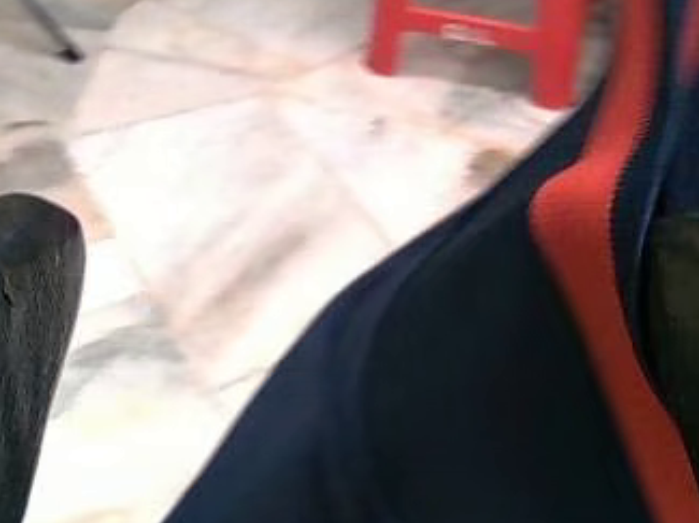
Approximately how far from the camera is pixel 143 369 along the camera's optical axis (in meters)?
1.06

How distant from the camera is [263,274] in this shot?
1141 mm

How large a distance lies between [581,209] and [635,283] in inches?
0.47

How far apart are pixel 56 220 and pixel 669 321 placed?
65 millimetres

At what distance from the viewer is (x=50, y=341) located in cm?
8.9

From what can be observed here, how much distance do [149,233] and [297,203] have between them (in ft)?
0.69

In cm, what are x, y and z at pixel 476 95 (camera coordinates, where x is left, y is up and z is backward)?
(-19.8, 26.0, -135.5)

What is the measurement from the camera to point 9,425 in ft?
0.25

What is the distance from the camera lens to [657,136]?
106mm

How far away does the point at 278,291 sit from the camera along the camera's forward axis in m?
1.13

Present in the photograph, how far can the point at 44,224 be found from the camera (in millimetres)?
87

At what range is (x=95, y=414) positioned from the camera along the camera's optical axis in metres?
1.03

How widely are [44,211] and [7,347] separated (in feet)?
0.06

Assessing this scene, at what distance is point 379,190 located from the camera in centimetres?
123.3

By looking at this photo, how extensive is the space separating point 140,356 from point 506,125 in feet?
2.10

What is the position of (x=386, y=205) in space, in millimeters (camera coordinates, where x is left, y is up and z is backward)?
(-50, 79, -1216)

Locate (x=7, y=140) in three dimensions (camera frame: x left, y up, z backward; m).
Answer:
(0.524, 0.183, -1.288)
